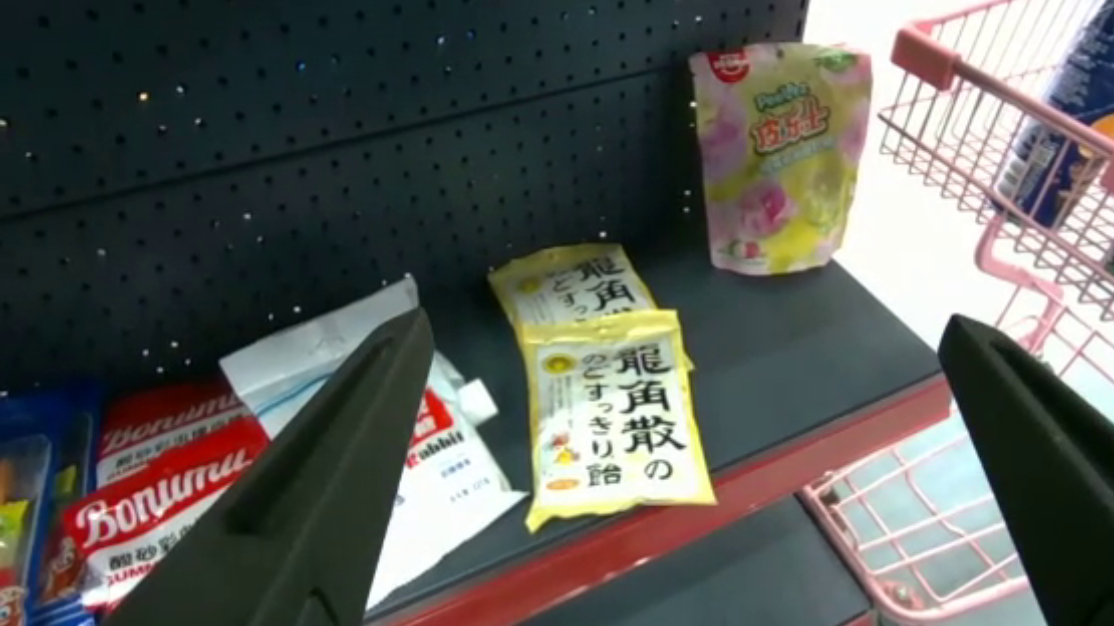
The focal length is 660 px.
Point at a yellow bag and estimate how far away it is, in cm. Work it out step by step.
Pixel: (617, 454)
Endpoints: (530, 428), (691, 403)
Span in pixels = √((691 - 530)² + (428 - 403)²) = 163 px
Physical span ≈ 12.2 cm
Distance = focal length × physical span / span in pixels = 660 × 12.2 / 163 = 49.4 cm
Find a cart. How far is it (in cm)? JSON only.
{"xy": [904, 506], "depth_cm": 104.5}
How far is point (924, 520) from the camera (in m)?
1.020
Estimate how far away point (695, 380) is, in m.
0.552
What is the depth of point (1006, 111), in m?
0.526
